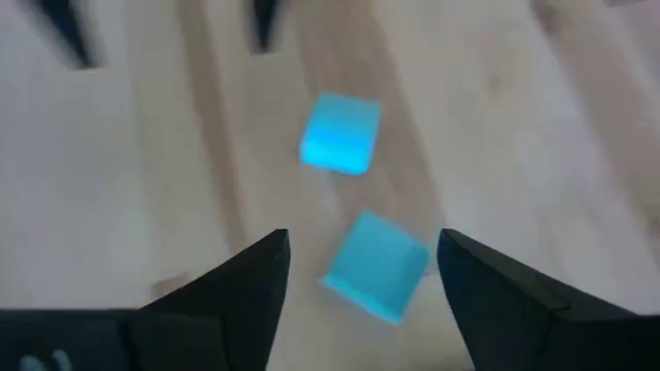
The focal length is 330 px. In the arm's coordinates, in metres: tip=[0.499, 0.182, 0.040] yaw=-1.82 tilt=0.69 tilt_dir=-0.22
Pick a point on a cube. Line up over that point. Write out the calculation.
Cube: at (376, 263)
Where the gripper would land: (363, 250)
Offset right in the picture ≈ 0.004 m
Offset up in the picture ≈ -0.005 m
Picture right, in the arm's axes = (cos(yaw), sin(yaw)) = (cos(-1.82), sin(-1.82)) = (-0.247, -0.969)
Picture up, in the arm's axes = (-sin(yaw), cos(yaw)) = (0.969, -0.247)
Move = offset right × picture right + offset up × picture up = 0.004 × (-0.247, -0.969) + (-0.005) × (0.969, -0.247) = (-0.006, -0.003) m
New position = tip + move = (0.499, 0.182) + (-0.006, -0.003) = (0.493, 0.179) m
Length of the move = √((-0.006)² + (-0.003)²) = 0.007 m
Lined up already (within 0.02 m)? 0.007 < 0.02, so yes
